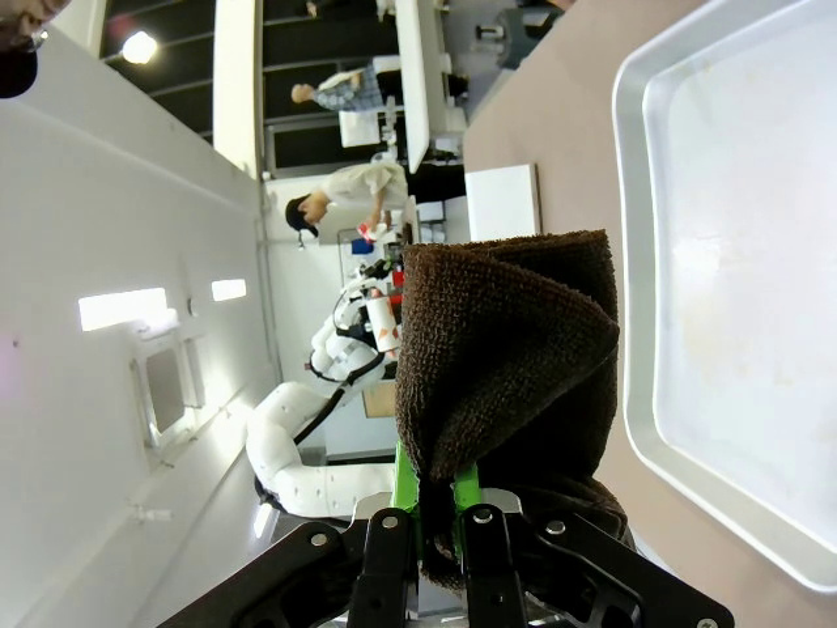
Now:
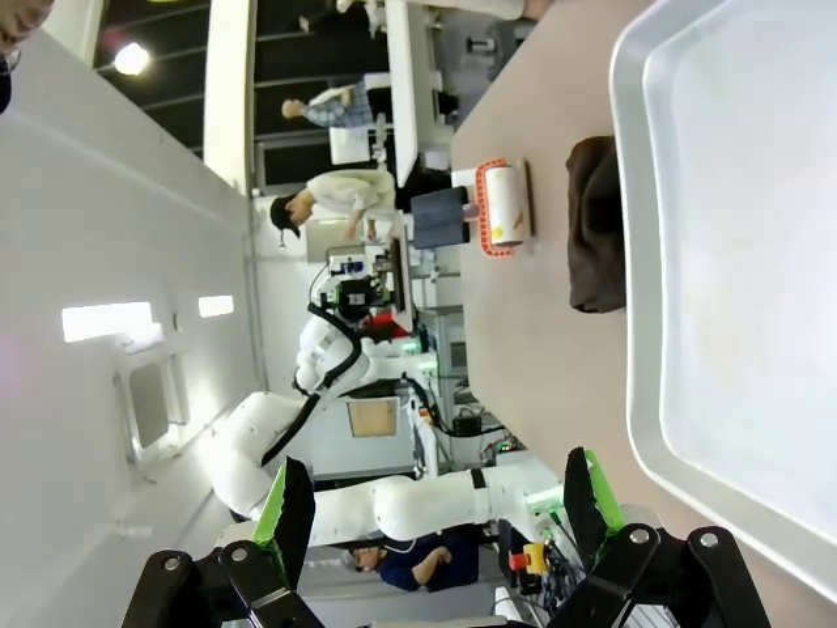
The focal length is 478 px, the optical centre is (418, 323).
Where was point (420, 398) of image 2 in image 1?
hidden
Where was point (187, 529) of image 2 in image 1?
[204, 511]
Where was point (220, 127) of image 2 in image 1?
[229, 112]
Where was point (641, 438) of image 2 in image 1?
[636, 428]
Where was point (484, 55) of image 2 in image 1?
[493, 42]
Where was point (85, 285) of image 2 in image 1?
[101, 274]
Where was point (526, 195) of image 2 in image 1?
[535, 196]
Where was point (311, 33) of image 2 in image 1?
[319, 17]
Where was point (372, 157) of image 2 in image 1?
[382, 139]
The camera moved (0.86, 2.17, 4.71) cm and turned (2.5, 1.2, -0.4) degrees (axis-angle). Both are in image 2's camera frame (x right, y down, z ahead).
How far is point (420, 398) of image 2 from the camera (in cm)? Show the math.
In image 1: hidden, so can't triangulate
Depth by eye ≈ 280.2 cm
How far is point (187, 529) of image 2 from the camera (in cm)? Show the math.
In image 1: (204, 511)
Lens distortion: too large to triangulate
Depth by eye ≈ 279.6 cm
